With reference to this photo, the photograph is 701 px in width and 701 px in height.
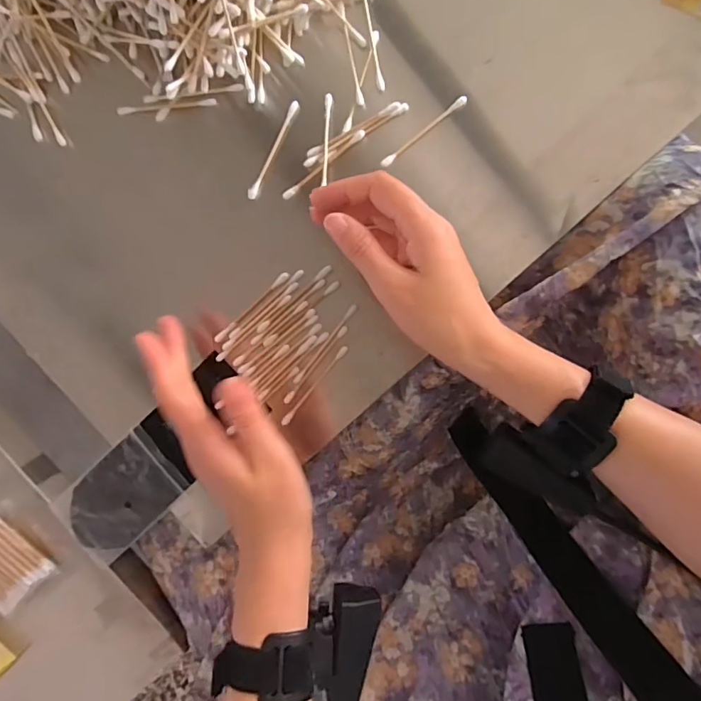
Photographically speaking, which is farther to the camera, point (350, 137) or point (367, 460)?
point (367, 460)

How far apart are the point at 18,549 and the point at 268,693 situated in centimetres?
25.7

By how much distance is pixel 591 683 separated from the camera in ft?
1.048

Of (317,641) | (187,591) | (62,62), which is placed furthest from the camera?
(187,591)

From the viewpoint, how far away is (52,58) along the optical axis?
1.174ft

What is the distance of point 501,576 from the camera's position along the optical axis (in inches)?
15.28

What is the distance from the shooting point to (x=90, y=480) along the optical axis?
1.321 ft

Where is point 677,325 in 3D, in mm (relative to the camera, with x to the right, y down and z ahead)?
(201, -16, 294)

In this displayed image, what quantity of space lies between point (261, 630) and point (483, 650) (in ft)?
0.583

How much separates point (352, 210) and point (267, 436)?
0.504 ft

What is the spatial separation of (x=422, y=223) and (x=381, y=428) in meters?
0.194

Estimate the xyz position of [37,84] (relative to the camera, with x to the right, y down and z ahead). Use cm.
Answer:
(-22.2, -19.1, 36.4)

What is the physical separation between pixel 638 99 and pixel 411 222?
0.201 meters

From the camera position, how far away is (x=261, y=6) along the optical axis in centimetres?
32.2

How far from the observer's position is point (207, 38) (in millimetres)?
319

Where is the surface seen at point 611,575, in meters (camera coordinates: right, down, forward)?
(0.169, 0.144, 0.323)

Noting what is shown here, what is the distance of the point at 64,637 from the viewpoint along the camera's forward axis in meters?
0.452

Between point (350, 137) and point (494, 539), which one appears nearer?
point (350, 137)

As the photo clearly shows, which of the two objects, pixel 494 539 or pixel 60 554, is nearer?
pixel 494 539

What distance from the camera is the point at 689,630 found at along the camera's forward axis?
29.2cm

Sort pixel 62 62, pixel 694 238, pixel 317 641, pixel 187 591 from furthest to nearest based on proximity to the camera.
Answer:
1. pixel 187 591
2. pixel 62 62
3. pixel 317 641
4. pixel 694 238

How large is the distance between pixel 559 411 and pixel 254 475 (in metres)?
0.176

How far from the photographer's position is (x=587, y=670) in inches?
12.69
